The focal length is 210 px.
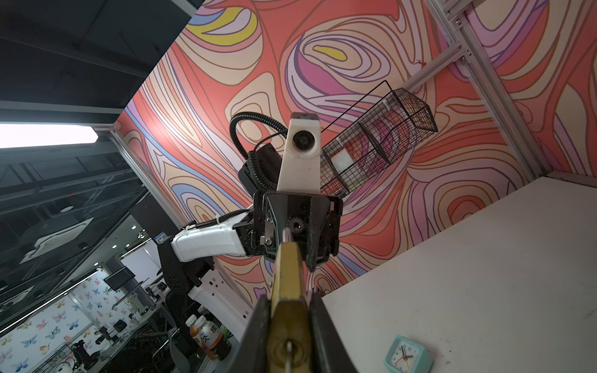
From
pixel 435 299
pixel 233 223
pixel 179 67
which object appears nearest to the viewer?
pixel 233 223

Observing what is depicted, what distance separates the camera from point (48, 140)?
23.66 inches

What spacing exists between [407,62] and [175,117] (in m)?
0.757

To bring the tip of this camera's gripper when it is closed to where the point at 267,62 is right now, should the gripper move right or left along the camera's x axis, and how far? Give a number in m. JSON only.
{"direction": "left", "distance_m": 0.059}

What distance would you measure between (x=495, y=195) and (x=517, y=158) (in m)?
0.107

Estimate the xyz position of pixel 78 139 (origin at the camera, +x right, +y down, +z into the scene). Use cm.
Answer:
(-66.1, -14.0, 66.3)

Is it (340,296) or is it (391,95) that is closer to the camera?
(391,95)

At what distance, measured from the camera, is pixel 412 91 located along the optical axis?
0.572 m

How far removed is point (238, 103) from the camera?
69.2cm

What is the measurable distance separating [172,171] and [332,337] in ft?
2.856

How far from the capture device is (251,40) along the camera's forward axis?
64.2 centimetres

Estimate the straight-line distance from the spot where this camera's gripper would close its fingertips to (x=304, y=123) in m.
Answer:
0.157

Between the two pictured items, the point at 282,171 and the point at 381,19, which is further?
the point at 381,19

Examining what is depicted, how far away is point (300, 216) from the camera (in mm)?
221

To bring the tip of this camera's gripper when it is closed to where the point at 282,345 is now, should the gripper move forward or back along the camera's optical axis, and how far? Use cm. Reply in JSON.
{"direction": "back", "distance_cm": 2.9}

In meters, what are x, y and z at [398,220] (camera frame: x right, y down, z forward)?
(0.366, 0.108, 0.683)

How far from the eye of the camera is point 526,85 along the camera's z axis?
482mm

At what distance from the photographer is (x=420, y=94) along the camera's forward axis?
593mm

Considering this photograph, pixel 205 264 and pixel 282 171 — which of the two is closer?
pixel 282 171

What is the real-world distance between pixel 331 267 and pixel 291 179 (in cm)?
63.6

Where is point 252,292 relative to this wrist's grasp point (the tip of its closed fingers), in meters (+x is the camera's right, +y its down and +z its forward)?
(-0.137, 0.359, 0.759)

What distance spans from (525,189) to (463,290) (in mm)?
326

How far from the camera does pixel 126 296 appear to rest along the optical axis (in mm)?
2643

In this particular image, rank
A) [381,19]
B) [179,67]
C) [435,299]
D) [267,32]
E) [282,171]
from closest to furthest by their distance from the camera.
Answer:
1. [282,171]
2. [435,299]
3. [381,19]
4. [267,32]
5. [179,67]

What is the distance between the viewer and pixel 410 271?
55.9 cm

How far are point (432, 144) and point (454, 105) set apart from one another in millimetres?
108

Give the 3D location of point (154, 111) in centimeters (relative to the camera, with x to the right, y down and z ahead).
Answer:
(-47.7, -25.3, 75.6)
